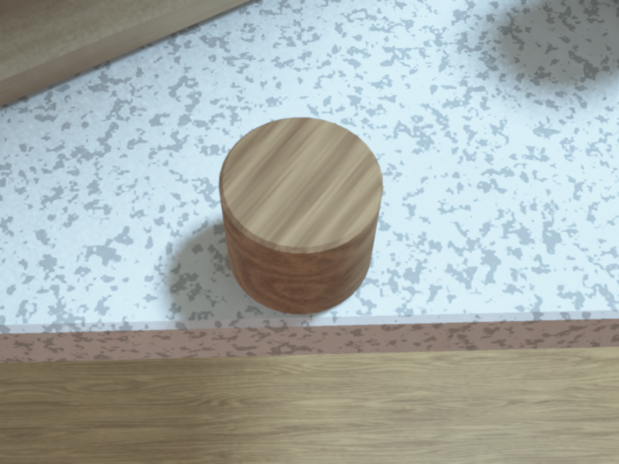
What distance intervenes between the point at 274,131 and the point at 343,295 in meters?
0.05

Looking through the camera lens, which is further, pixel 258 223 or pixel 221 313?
pixel 221 313

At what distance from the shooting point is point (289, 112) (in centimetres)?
28.3

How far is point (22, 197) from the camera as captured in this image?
26.3cm

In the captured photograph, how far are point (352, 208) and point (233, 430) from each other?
1.01 metres

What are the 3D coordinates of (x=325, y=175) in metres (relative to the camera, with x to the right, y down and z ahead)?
(0.004, -0.016, 0.221)

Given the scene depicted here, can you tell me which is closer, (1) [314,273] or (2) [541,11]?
(1) [314,273]

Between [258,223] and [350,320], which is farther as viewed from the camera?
[350,320]

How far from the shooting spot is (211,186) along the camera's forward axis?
267mm

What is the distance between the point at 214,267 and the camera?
0.25 meters

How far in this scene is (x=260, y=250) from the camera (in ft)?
0.70

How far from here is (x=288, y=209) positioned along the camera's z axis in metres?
0.21

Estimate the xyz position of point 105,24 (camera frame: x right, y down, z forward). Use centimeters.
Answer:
(-7.3, -7.4, 28.5)

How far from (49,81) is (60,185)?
0.139 ft

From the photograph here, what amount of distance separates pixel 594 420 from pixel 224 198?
111.2 cm

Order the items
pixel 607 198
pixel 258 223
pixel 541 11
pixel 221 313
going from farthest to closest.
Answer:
pixel 541 11, pixel 607 198, pixel 221 313, pixel 258 223

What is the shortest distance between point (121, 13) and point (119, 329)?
11.8 cm

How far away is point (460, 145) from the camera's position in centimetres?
27.7

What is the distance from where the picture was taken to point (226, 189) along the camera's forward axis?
8.58 inches

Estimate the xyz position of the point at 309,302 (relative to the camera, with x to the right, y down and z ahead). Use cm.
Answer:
(0.0, 2.1, 23.5)

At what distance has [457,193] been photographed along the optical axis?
0.876 ft

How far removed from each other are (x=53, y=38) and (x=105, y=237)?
7.8 centimetres

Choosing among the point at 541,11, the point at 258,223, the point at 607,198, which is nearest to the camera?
the point at 258,223
